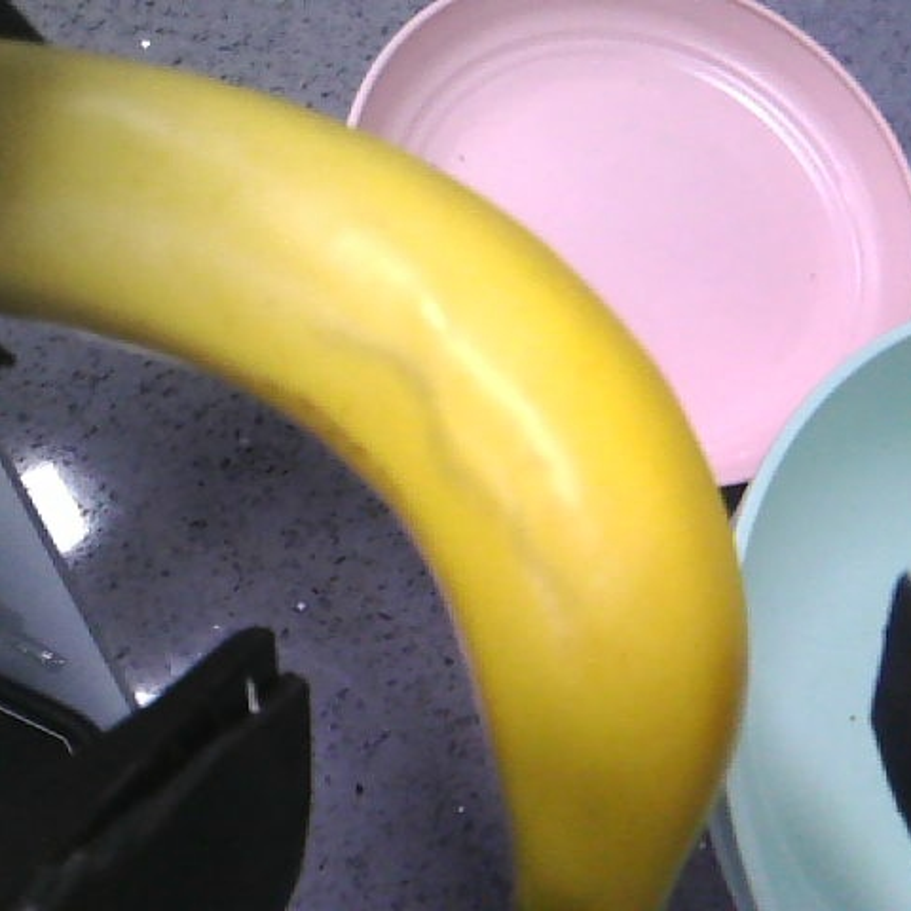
Q1. What's the sideways correction so the jaws line up with the banana seen at (443, 416)? Reply in plain English.
A1. Roughly 1.7 cm to the left.

Q2. How far would the fingers have to move in a straight line to touch the plate seen at (686, 211)? Reply in plain English.
A2. approx 24.8 cm

